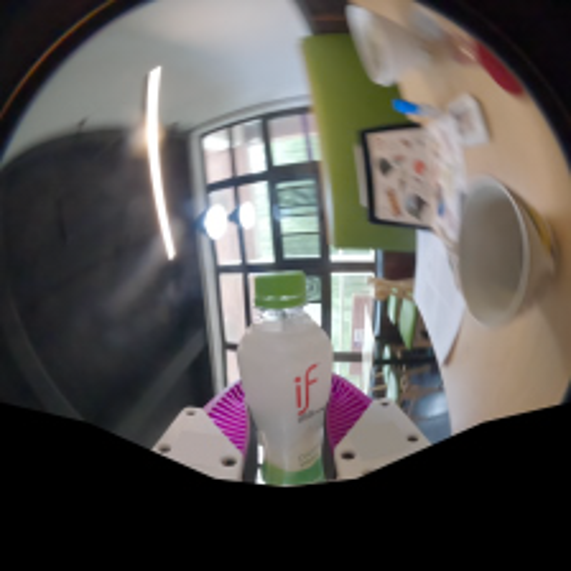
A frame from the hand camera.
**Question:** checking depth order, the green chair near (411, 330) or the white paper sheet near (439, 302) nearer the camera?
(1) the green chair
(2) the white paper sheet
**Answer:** 2

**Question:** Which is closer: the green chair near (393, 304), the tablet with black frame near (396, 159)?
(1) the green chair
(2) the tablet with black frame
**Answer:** 2

